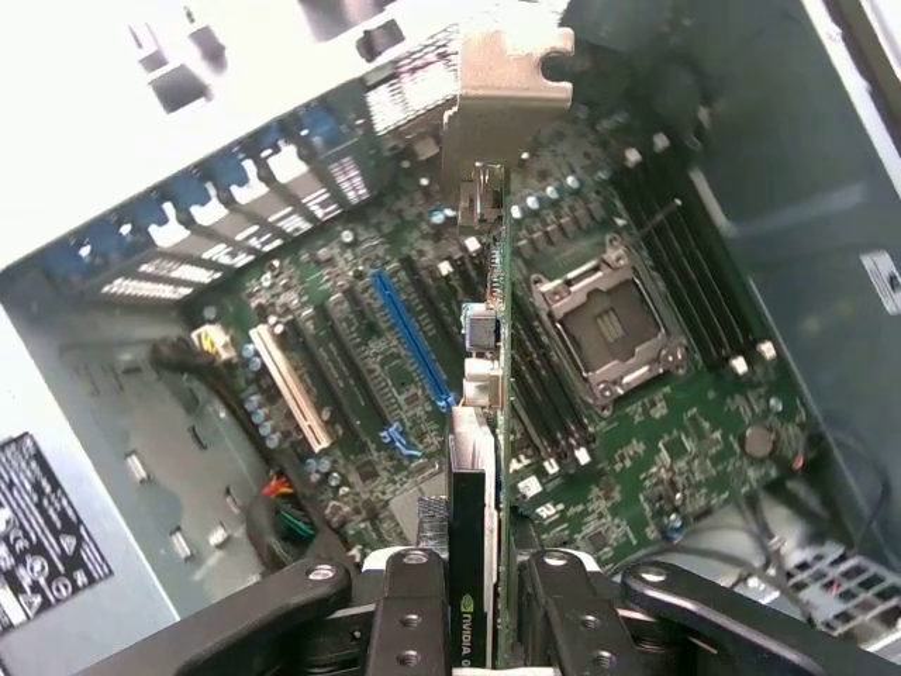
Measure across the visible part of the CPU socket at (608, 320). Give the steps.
Actual span ~ 8.3 cm
Edges: (580, 268), (641, 382)
Span in pixels = sqrt((641 - 580)**2 + (382 - 268)**2) = 129 px
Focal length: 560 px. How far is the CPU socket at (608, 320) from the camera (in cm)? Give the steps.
Depth = focal length * actual span / span in pixels = 560 * 8.3 / 129 = 36.0 cm
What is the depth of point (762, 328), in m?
0.357
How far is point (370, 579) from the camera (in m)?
0.105
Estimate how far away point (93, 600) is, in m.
0.210
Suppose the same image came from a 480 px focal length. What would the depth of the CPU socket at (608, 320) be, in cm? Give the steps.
Depth = focal length * actual span / span in pixels = 480 * 8.3 / 129 = 30.9 cm
